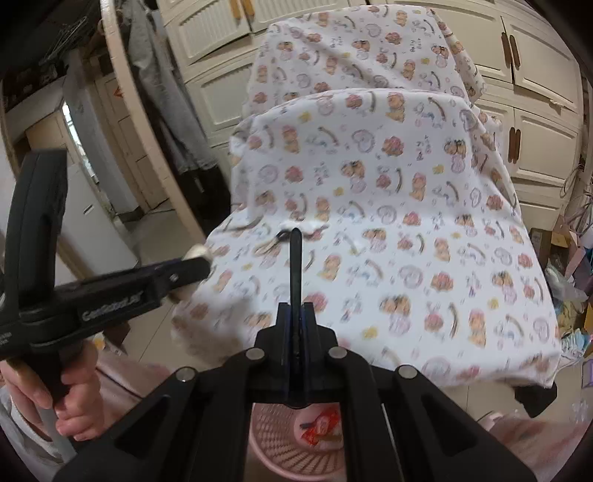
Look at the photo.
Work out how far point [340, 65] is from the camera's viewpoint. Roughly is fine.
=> 35 cm from the camera.
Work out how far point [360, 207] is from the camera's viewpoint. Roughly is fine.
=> 36 cm from the camera.
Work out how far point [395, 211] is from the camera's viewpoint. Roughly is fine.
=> 35 cm from the camera.
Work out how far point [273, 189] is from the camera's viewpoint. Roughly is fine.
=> 39 cm from the camera.
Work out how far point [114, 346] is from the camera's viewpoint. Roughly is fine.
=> 72 cm from the camera.
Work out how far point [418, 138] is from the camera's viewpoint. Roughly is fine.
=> 26 cm from the camera.
